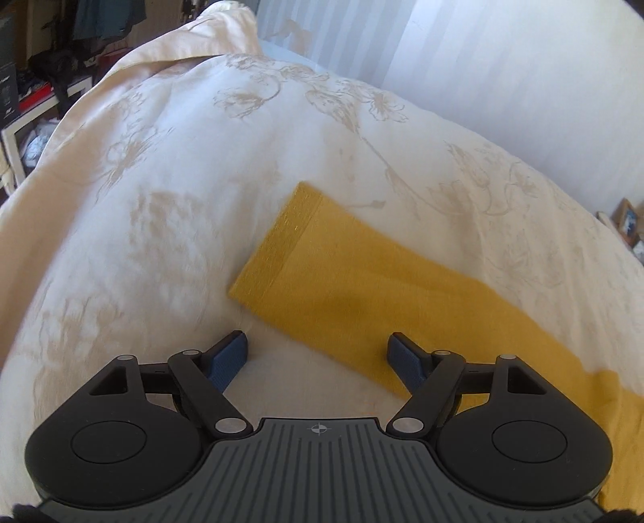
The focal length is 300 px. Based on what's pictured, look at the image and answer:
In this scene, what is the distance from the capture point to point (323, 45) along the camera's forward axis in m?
0.958

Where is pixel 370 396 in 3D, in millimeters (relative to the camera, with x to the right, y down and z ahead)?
(26, 63, 137)

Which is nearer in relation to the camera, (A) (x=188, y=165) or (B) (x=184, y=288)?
(B) (x=184, y=288)

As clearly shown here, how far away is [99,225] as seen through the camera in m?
0.127

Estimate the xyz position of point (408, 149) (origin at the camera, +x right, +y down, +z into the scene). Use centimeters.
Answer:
(8.3, -11.0, 25.3)

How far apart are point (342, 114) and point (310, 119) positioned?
41 millimetres

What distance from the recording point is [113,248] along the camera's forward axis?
0.394 feet

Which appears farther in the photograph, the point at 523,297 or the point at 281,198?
the point at 523,297

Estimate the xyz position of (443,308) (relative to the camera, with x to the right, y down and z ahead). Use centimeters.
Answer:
(7.9, 2.5, 17.7)

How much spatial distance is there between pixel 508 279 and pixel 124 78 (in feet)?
1.224

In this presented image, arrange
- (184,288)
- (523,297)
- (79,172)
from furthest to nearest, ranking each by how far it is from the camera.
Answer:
1. (523,297)
2. (79,172)
3. (184,288)

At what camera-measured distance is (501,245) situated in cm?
23.5

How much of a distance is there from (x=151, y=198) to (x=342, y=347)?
0.128m

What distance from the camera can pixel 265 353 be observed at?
0.436 feet

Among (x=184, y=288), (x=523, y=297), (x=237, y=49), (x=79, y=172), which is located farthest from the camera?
(x=237, y=49)

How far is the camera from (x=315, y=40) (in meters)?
0.979

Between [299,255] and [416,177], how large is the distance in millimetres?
141

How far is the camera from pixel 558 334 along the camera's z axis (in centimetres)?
20.6

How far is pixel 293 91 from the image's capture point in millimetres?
225

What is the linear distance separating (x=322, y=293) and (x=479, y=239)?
0.156 metres

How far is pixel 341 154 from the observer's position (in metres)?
0.212

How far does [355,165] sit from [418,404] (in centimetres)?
18.8
